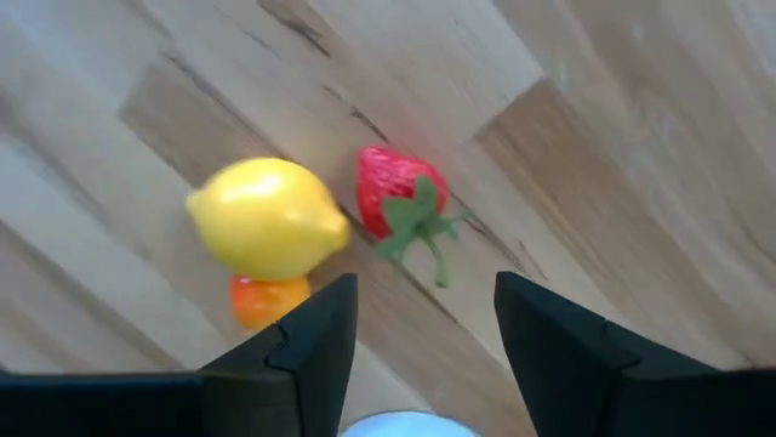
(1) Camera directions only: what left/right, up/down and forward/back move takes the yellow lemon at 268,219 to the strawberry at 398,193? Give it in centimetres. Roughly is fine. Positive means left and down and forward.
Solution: (-4, -1, -1)
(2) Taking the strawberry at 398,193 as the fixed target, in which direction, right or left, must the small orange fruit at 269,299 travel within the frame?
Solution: right
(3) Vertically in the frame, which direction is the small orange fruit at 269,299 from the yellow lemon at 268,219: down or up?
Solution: down
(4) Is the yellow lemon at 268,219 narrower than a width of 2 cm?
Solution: no
